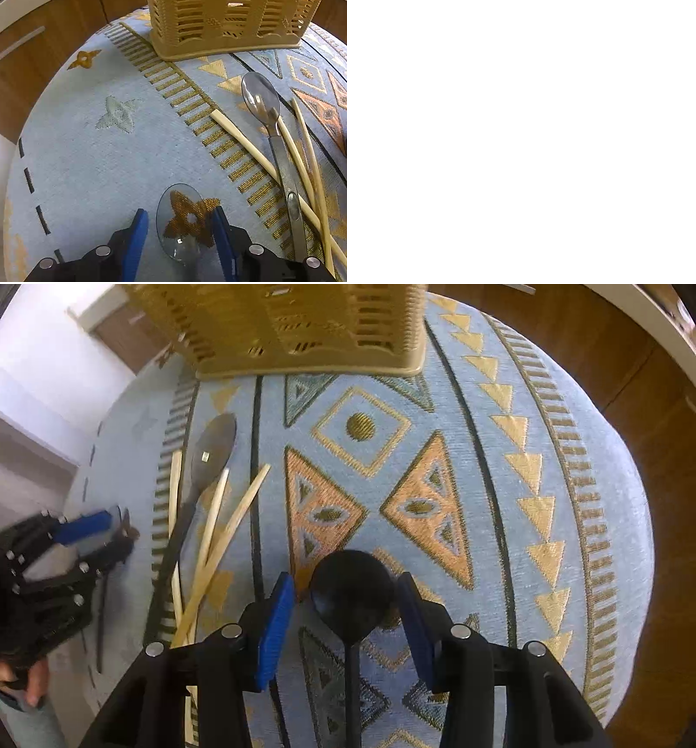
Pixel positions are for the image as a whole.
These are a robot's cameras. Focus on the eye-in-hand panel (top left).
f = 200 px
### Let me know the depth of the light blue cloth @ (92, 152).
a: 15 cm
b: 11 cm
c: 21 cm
a

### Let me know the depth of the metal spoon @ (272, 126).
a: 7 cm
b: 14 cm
b

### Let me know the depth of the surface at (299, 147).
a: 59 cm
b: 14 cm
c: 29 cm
b

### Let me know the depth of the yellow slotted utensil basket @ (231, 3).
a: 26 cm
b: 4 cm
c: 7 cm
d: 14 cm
d

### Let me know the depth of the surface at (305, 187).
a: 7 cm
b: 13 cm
b

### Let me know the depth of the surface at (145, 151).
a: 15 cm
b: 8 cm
a

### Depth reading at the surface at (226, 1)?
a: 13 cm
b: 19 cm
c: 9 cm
a

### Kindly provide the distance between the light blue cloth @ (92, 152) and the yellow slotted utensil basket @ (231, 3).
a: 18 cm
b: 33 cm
a

